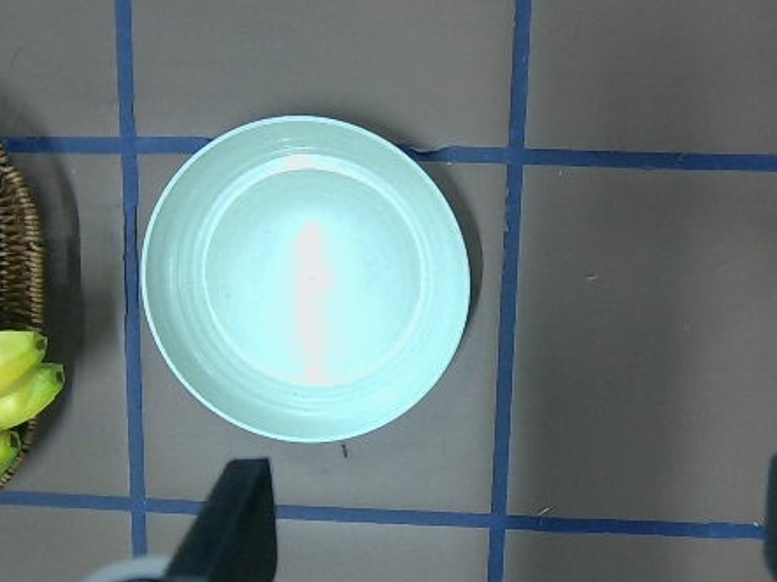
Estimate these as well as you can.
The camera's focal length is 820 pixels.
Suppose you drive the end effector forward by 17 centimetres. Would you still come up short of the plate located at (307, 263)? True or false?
true
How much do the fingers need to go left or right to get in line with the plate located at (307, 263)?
Probably 11.4 centimetres left.
